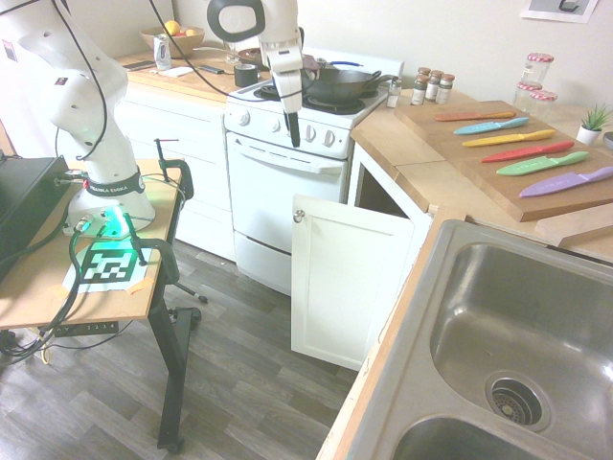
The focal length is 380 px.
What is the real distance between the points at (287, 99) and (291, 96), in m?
0.010
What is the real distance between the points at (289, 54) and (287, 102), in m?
0.091
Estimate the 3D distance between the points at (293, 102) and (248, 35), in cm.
14.9
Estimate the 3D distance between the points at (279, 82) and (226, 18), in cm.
14.7
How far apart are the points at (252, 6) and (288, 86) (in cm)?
15.3
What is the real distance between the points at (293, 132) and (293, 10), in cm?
24.2
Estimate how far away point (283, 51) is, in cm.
75.5
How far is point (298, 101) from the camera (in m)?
0.771
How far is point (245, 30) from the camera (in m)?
0.719
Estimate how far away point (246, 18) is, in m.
0.708
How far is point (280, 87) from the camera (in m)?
0.753
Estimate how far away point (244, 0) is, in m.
0.693
